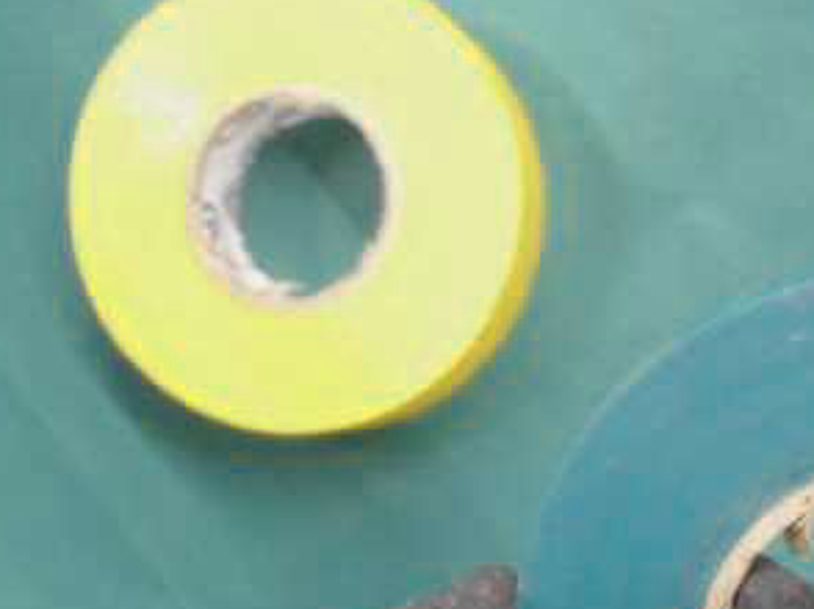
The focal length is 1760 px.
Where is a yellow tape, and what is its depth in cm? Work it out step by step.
Location: (261, 48)
Edge pixels: (70, 196), (541, 196)
Size in pixels = 541 - 70 = 471 px
Real size ~ 7.8 cm
Distance from the camera = focal length * real size / size in pixels = 1760 * 7.8 / 471 = 29.1 cm
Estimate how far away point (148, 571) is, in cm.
31.1
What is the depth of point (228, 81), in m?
0.283
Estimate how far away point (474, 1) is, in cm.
29.4
